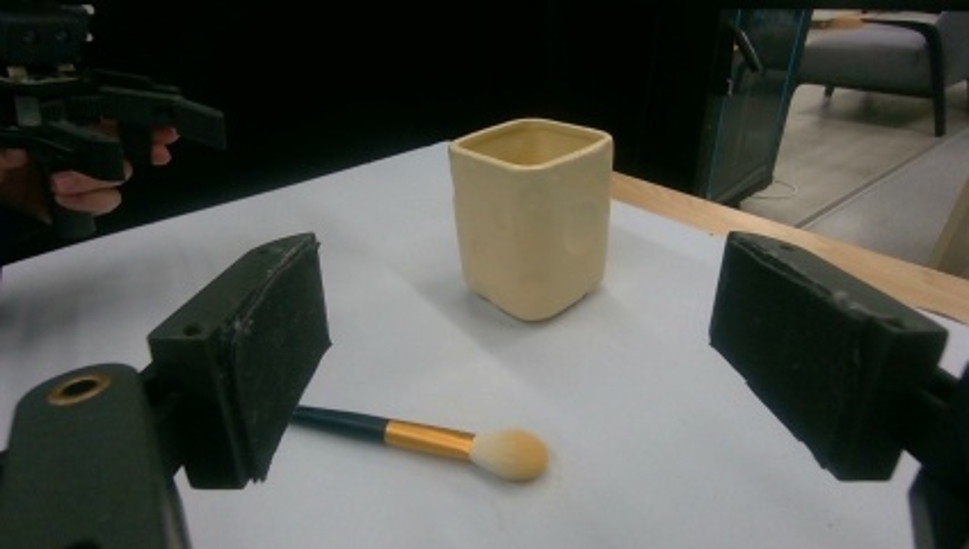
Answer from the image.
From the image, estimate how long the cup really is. 0.141 m end to end.
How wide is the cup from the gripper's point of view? 0.099 m or so.
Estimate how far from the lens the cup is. I'd say 0.282 m.
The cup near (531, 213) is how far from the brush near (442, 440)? Looks like 0.130 m.
